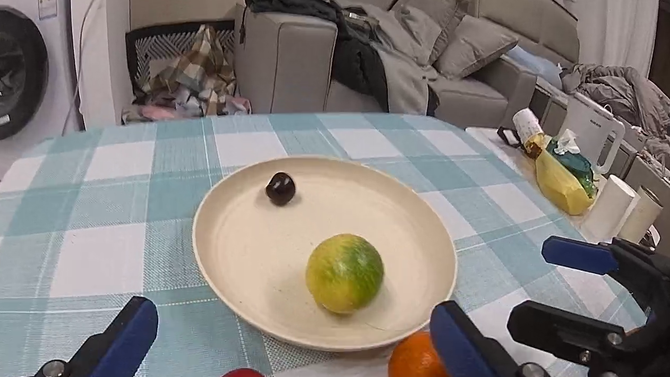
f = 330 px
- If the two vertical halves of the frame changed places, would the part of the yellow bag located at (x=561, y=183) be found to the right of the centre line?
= no
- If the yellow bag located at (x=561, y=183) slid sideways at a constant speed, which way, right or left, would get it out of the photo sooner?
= right
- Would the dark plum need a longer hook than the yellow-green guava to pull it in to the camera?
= yes
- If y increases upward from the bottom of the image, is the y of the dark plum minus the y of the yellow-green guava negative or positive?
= positive
